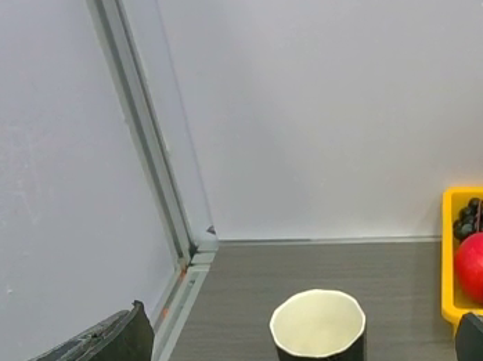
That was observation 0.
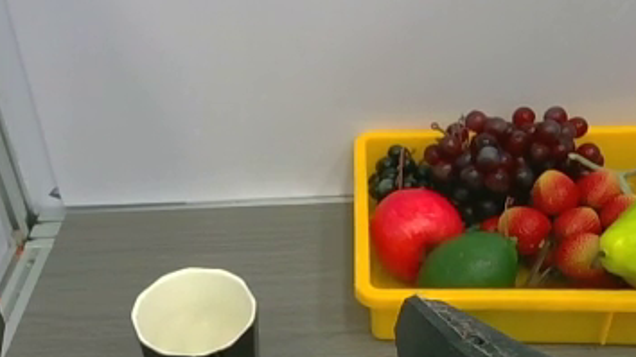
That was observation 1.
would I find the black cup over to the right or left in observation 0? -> right
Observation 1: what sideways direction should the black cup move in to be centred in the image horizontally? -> right
